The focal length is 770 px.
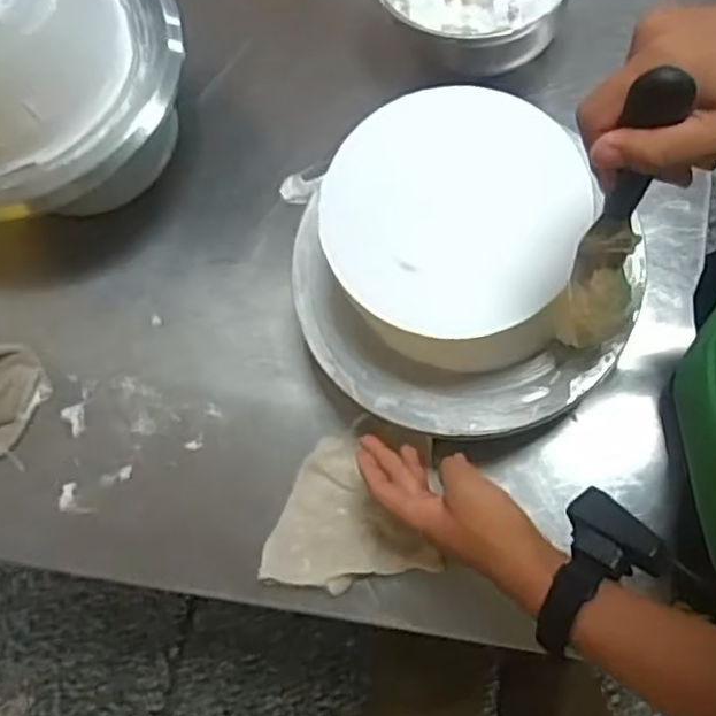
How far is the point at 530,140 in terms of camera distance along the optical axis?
54.1 cm

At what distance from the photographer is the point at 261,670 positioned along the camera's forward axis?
145.4cm

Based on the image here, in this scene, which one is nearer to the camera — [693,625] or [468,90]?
[693,625]

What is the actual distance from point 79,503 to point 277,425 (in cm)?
18.3

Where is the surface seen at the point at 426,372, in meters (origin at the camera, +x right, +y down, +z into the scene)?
(0.058, 0.011, 0.615)

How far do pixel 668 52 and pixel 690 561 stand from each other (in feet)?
1.54

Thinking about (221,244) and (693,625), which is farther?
(221,244)

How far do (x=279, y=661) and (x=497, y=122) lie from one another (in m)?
1.17

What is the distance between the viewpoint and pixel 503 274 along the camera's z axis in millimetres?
522

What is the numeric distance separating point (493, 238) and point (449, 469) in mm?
165

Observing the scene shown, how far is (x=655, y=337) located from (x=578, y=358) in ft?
1.24

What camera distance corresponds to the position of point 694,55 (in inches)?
12.18

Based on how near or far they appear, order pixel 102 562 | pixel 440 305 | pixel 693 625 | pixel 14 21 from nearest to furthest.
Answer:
pixel 693 625, pixel 440 305, pixel 14 21, pixel 102 562

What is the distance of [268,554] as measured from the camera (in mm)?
693

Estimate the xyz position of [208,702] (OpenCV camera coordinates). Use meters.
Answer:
(-0.233, 0.584, 1.454)

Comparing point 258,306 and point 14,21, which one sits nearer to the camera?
point 14,21

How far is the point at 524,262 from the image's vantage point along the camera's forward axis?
52.1cm

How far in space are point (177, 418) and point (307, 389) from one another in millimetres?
122

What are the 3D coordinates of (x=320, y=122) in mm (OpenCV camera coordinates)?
(-33, -245, 810)

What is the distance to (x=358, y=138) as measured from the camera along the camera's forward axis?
56.1 centimetres

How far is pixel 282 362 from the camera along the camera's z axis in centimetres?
76.7

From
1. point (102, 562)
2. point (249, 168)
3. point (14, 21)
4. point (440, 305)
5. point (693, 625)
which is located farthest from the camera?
point (249, 168)

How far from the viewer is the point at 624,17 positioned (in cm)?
77.7
